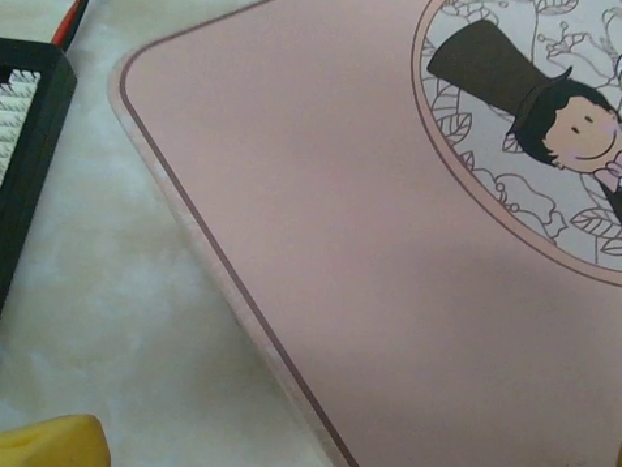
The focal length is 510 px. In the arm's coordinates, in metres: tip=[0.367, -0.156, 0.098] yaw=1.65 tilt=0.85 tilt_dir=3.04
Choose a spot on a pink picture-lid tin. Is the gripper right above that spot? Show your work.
Pink picture-lid tin: pixel (342, 307)
Spot straight below the gripper: (366, 445)
Offset right in the image ≈ -0.005 m
Offset up in the image ≈ 0.027 m
Image right, in the arm's axes = (cos(yaw), sin(yaw)) = (cos(1.65), sin(1.65)) = (-0.079, 0.997)
Image up, in the arm's axes = (-sin(yaw), cos(yaw)) = (-0.997, -0.079)
Move = offset right * image right + offset up * image up = -0.005 * (-0.079, 0.997) + 0.027 * (-0.997, -0.079) = (-0.027, -0.007) m
New position = tip + move = (0.367, -0.156) + (-0.027, -0.007) = (0.340, -0.163) m
Distance to move = sqrt((-0.027)^2 + (-0.007)^2) = 0.028 m
Lined up (within 0.02 m)? 0.028 >= 0.02, so no
